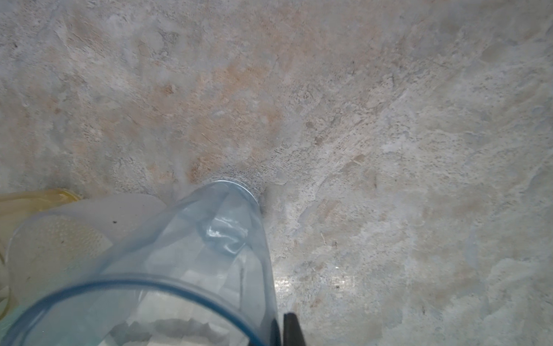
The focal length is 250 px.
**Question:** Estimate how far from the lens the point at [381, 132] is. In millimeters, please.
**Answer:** Depth: 191 mm.

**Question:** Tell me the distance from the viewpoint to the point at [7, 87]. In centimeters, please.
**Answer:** The depth is 20.4 cm.

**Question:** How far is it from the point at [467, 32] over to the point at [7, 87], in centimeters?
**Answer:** About 35.3 cm, straight-line.

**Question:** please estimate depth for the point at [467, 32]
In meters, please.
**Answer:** It's about 0.177 m away.

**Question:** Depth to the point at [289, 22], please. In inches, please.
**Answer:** Somewhere near 7.2 in.

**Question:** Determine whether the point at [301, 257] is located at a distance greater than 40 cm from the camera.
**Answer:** nope

